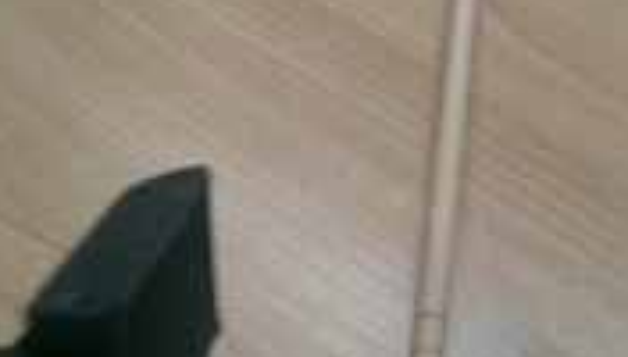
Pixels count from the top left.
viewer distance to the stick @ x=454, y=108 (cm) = 15.0
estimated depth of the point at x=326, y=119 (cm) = 15.5
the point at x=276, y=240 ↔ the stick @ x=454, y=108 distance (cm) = 4.3
